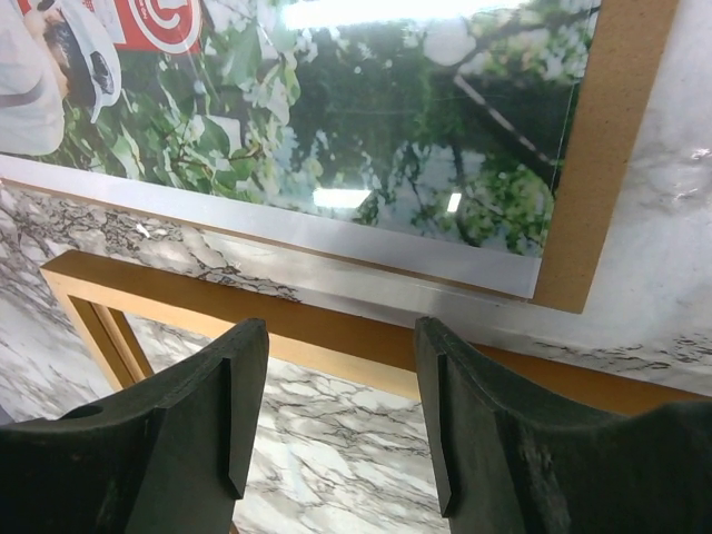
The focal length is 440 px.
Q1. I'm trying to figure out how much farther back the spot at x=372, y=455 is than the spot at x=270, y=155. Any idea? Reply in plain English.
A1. Something like 86 mm.

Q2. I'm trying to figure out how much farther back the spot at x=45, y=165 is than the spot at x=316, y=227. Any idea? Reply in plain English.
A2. Something like 53 mm.

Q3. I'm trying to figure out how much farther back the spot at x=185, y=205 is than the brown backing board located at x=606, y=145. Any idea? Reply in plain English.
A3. Something like 76 mm.

